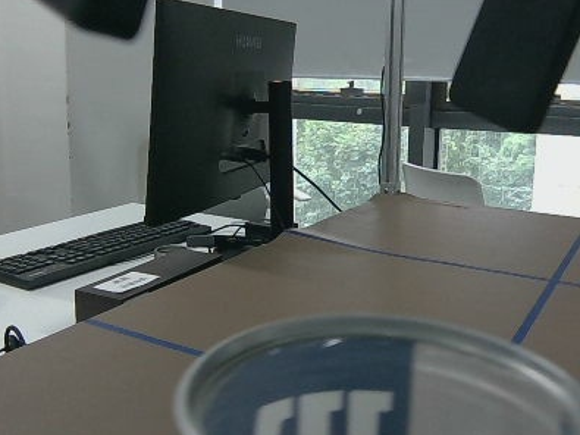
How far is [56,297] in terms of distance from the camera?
1079 mm

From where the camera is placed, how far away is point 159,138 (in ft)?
3.096

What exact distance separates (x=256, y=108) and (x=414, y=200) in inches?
14.45

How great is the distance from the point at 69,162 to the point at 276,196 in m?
1.309

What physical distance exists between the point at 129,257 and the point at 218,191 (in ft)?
0.866

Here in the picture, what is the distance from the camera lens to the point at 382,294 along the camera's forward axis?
79.9 cm

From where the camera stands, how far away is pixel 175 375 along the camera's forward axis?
1.968 ft

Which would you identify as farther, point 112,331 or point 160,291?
point 160,291

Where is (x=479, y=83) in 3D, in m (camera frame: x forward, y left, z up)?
(0.142, -0.040, 0.029)

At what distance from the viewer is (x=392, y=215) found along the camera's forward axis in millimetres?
1188

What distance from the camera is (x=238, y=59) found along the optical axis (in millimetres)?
1127

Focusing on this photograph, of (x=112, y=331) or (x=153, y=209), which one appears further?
(x=153, y=209)

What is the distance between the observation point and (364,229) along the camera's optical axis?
3.584ft

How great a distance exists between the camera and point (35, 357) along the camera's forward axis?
2.081 feet

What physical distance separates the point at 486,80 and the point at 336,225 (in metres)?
0.972

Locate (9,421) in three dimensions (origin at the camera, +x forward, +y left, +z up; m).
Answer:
(0.529, 0.209, -0.151)

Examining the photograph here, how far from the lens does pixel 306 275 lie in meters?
0.868

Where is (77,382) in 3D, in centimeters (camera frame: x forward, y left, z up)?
(58.8, 17.7, -13.7)

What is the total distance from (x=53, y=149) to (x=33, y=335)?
4.841 feet

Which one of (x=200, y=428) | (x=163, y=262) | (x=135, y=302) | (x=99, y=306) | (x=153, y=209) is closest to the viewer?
(x=200, y=428)

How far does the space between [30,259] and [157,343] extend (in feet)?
2.074

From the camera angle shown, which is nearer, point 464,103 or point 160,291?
point 464,103

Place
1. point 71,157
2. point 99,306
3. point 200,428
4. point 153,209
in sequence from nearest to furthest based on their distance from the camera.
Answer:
1. point 200,428
2. point 99,306
3. point 153,209
4. point 71,157
